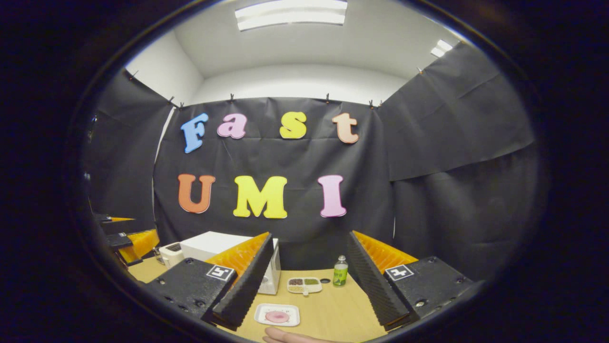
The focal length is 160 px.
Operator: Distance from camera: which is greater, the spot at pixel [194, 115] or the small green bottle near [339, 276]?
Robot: spot at pixel [194, 115]
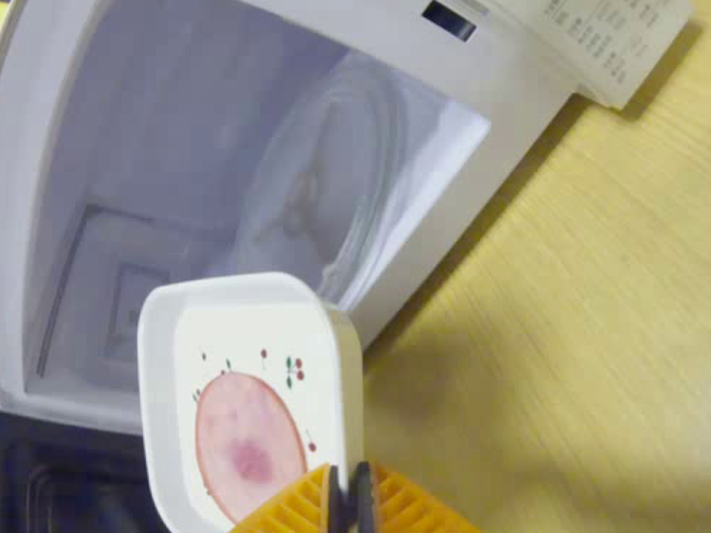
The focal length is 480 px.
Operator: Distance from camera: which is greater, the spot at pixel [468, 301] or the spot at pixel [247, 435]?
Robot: spot at pixel [468, 301]
